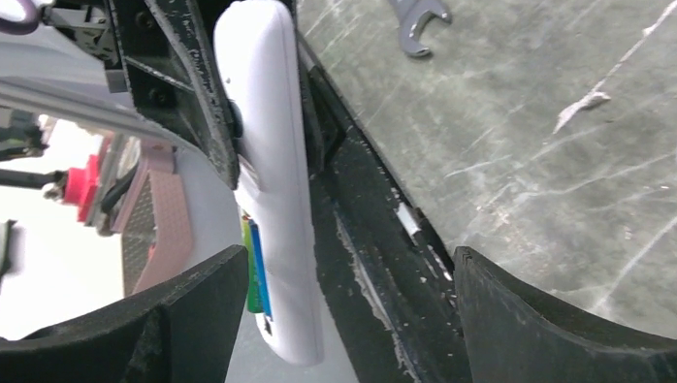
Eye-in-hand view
Depth check: which is nearer the camera, the surface at (532, 123) or the surface at (218, 193)?
Answer: the surface at (532, 123)
How far does the camera sit from the surface at (327, 360)?
Answer: 357 mm
The surface at (231, 67) vs the surface at (39, 128), which is nearer the lens?
Answer: the surface at (231, 67)
Tell me the distance between the camera and the surface at (293, 257).
Answer: 156 mm
From the surface at (293, 257), how far is the surface at (231, 67)?
Answer: 69 mm
What distance separates the surface at (365, 9) from the camera?
Answer: 417 mm
what's the real distance the surface at (218, 193) to the surface at (39, 128)
Answer: 849 mm
